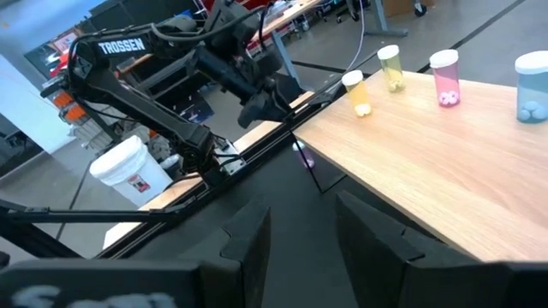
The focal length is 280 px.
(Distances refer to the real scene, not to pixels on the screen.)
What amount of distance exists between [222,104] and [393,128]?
350.4 centimetres

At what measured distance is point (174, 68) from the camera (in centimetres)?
363.8

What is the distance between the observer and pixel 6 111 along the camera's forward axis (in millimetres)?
4156

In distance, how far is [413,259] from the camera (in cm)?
5.7

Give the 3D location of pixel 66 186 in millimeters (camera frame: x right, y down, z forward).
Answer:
(-2793, 409, 3663)

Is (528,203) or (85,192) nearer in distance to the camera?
(528,203)

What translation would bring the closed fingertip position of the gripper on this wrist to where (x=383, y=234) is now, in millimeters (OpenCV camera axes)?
(17, 1, -40)

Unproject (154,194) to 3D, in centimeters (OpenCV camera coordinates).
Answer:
(-102.4, 33.2, 234.1)

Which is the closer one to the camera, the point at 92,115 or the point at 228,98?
the point at 92,115

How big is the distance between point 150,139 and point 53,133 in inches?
118.99

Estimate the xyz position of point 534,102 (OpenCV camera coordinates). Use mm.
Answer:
(233, -48, 246)

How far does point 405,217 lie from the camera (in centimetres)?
40.7

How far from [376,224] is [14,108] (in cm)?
578.3

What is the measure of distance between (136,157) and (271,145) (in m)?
1.79

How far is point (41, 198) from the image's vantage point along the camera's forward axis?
3.79 meters

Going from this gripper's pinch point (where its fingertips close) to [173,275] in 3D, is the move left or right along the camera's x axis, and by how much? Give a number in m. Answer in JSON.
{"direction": "left", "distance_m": 0.023}

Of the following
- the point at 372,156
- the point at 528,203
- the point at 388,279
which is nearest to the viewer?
the point at 388,279

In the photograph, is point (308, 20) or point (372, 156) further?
point (308, 20)

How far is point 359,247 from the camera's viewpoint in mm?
81

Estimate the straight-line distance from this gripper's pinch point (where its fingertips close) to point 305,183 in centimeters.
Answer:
45.4

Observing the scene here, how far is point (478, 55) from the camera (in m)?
2.11

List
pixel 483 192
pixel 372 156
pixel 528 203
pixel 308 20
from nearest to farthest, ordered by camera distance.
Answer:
1. pixel 528 203
2. pixel 483 192
3. pixel 372 156
4. pixel 308 20

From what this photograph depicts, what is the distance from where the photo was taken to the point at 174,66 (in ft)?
11.95

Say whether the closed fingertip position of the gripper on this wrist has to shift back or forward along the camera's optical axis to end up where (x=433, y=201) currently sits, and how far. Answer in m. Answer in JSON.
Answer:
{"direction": "forward", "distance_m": 0.134}

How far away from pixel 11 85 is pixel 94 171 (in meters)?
3.39

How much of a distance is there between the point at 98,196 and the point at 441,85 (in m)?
3.51

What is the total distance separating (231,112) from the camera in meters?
3.33
